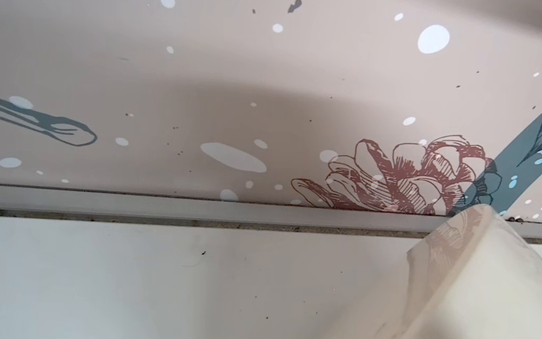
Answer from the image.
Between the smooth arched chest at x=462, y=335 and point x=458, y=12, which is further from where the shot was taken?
It's point x=458, y=12.
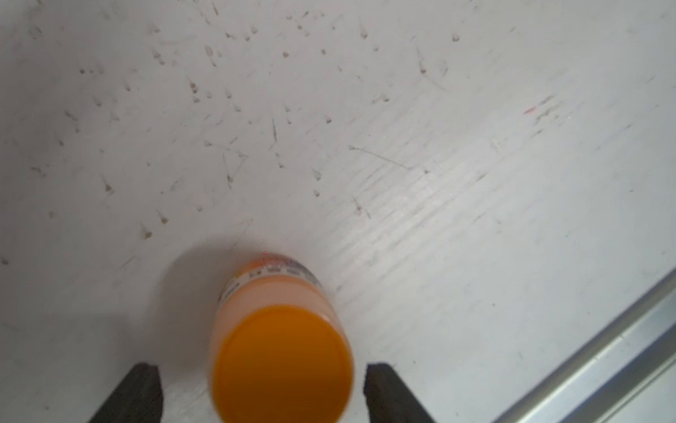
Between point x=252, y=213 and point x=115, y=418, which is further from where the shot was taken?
It's point x=252, y=213.
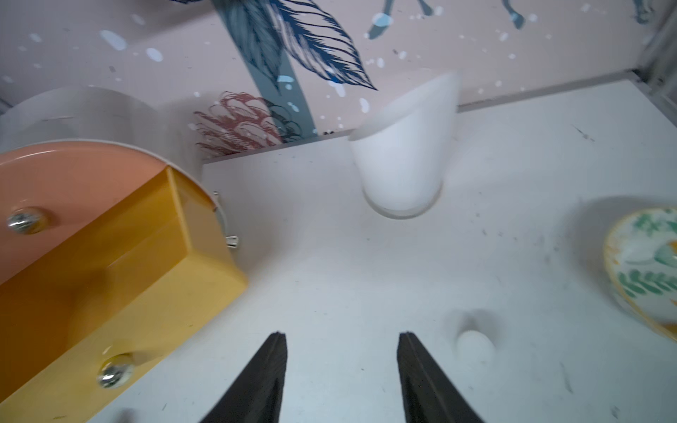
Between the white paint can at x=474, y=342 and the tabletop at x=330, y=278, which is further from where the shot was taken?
It's the tabletop.
